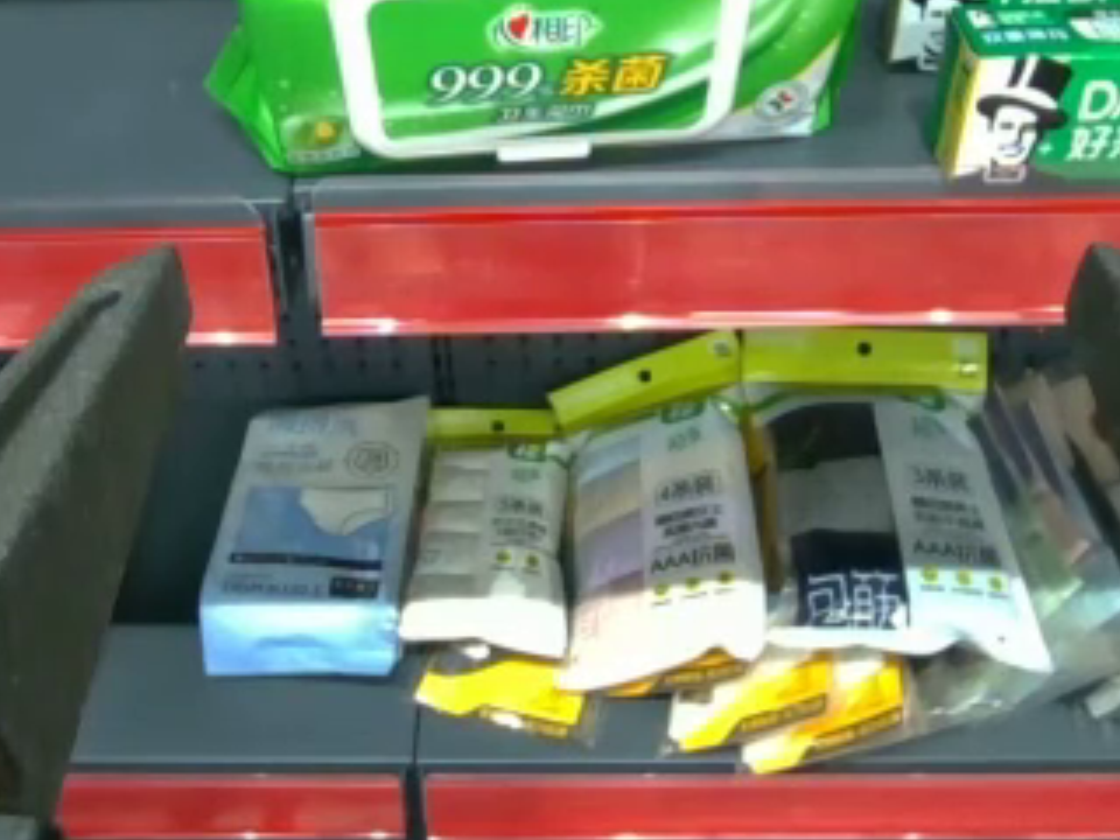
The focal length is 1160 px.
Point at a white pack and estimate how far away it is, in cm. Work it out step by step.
Pixel: (488, 537)
Edge pixels: (418, 533), (561, 533)
Apparent span = 561 - 418 = 143 px
Real span ≈ 9.0 cm
Distance from the camera = focal length · real span / apparent span = 1160 · 9.0 / 143 = 73.0 cm
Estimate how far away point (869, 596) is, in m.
0.611
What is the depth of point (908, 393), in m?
0.724
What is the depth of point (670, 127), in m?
0.342
